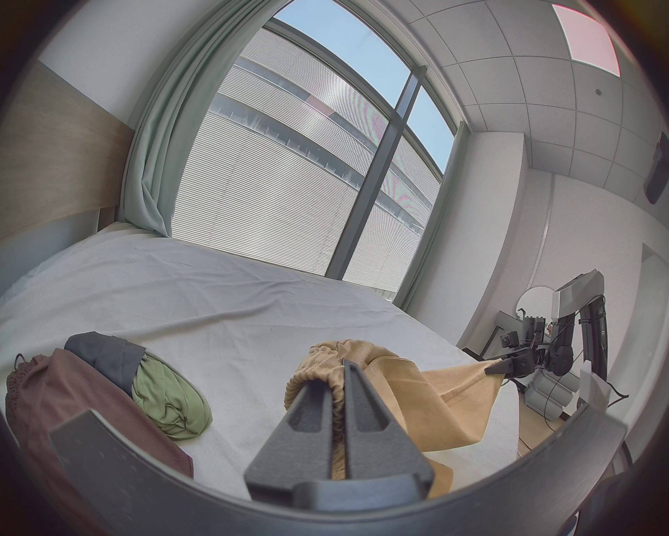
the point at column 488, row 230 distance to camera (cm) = 156
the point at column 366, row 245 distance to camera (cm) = 162
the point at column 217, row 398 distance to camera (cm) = 24
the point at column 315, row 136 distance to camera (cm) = 110
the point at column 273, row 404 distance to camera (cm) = 28
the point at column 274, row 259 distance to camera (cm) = 128
